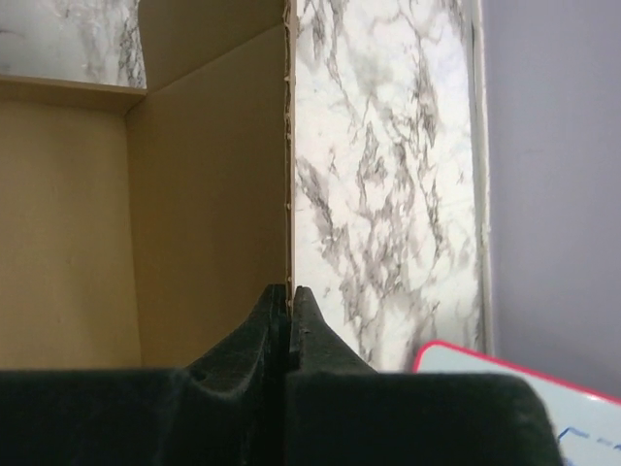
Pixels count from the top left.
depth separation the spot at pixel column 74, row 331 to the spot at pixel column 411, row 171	180 mm.
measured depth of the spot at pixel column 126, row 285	353 mm.
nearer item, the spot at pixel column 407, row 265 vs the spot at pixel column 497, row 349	The spot at pixel column 407, row 265.
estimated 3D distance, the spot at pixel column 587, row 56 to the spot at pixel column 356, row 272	340 mm.
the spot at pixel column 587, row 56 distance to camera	450 mm.
